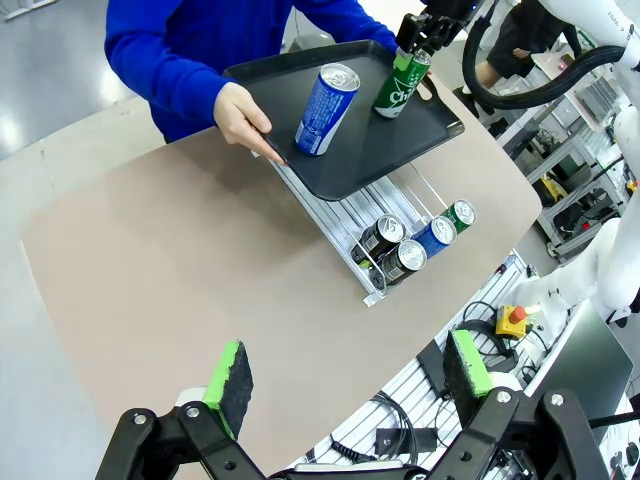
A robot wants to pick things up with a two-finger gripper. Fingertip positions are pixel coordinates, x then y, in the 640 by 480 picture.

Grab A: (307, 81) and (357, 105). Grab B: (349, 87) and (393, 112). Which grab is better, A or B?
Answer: A

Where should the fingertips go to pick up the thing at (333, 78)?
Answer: [[306, 83], [357, 105]]

